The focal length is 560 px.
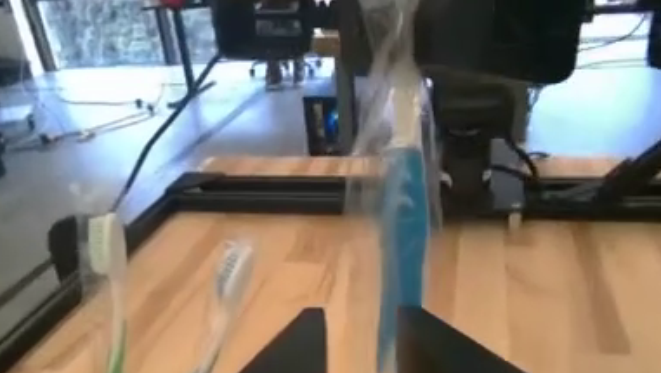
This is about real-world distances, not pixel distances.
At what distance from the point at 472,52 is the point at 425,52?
0.025 metres

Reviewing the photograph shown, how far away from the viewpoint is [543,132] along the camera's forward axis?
287.9 cm

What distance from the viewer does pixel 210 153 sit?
11.139 ft

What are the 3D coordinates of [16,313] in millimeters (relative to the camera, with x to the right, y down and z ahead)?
(-1200, 483, 2074)

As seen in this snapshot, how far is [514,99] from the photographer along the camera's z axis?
1.861ft

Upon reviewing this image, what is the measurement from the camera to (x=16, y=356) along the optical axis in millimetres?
470

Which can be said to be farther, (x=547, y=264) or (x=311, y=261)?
(x=311, y=261)

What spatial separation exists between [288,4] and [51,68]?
18.491 feet

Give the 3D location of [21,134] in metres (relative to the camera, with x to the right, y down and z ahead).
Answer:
(-2.222, -0.373, 3.983)

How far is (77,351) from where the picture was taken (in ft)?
1.550

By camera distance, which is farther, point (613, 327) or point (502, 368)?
point (613, 327)

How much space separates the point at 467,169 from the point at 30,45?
5.253 metres

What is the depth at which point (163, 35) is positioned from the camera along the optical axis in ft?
15.920

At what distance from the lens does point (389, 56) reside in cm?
11.5

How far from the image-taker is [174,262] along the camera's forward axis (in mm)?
604

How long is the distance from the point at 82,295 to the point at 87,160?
3333 millimetres

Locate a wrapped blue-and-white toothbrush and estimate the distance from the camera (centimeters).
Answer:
(396, 215), 11.7 centimeters

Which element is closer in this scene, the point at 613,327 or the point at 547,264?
the point at 613,327
